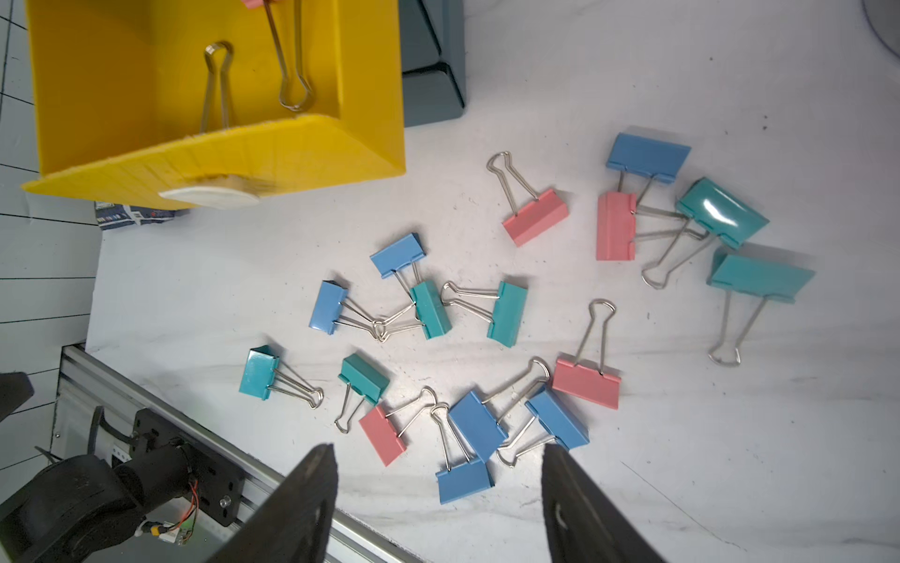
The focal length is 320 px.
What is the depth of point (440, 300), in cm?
30.8
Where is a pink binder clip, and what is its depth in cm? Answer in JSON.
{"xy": [579, 380], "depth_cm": 26.4}
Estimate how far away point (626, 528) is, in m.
0.064
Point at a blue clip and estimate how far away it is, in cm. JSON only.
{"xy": [401, 253], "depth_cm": 31.2}
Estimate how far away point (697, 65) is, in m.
0.248
